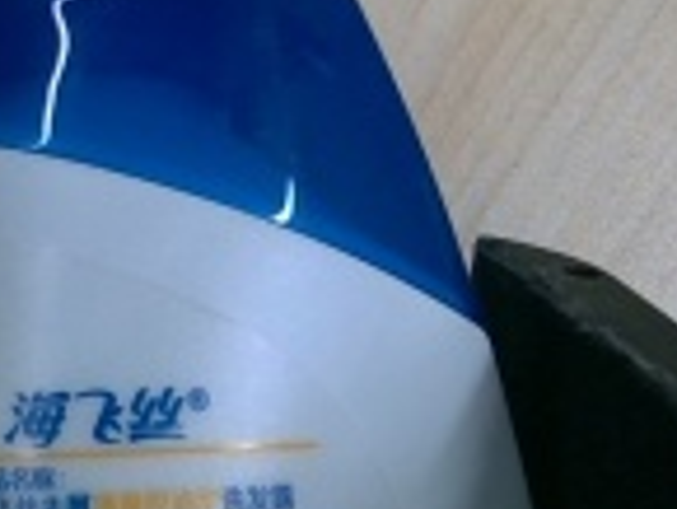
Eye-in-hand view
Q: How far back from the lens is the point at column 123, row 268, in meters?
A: roughly 0.074 m
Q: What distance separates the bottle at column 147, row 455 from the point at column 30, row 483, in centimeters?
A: roughly 0.9 cm
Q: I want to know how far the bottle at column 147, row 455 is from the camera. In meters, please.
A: roughly 0.072 m
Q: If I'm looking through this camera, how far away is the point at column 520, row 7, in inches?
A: roughly 4.9 in
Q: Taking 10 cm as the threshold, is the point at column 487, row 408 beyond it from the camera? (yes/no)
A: no
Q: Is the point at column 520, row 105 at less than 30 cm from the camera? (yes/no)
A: yes
